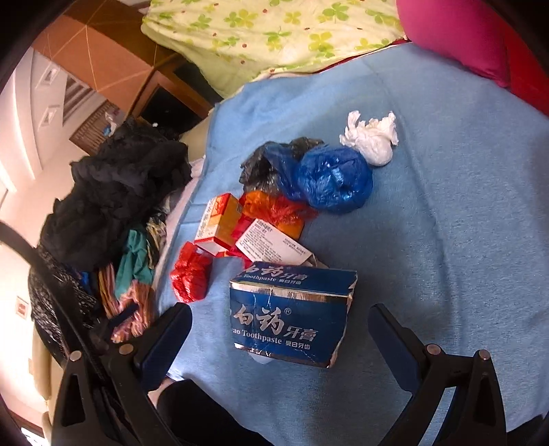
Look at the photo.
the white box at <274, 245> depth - 215 millimeters.
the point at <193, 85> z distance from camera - 748 millimeters.
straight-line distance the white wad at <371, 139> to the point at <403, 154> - 48 millimeters.
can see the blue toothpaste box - Yes.
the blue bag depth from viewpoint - 165 millimeters.
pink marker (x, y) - Can't see any pink marker.
